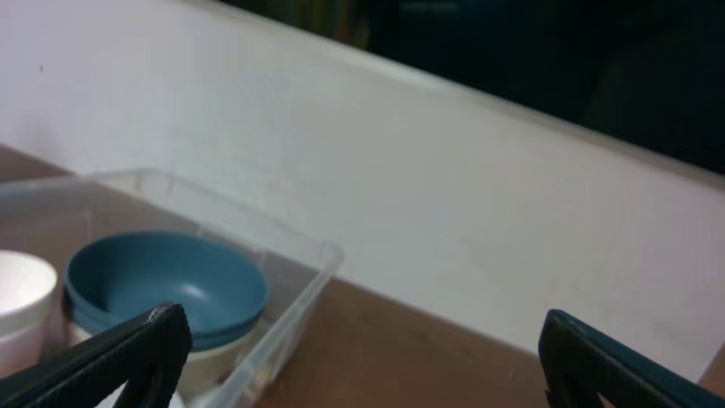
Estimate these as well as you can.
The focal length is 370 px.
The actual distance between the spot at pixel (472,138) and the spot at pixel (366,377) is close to 38.3 centimeters.
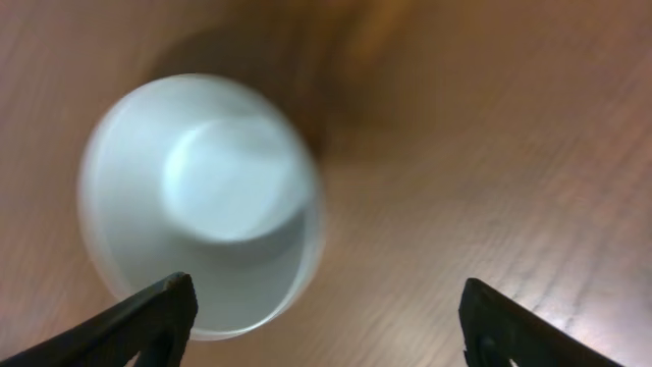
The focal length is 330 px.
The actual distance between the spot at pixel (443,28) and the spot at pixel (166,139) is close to 16.1 centimeters.
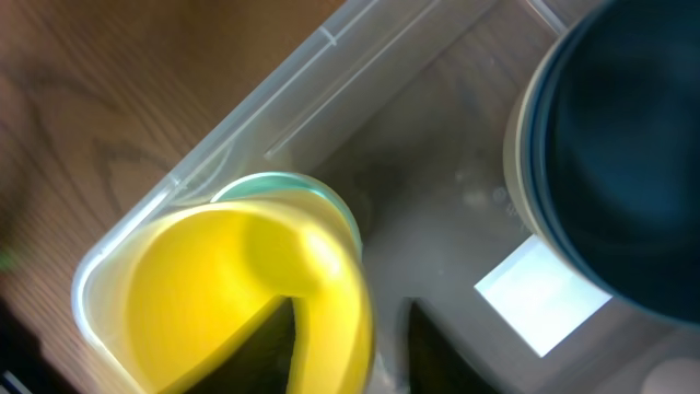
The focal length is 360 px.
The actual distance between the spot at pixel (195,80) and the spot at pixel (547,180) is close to 24.9 centimeters.
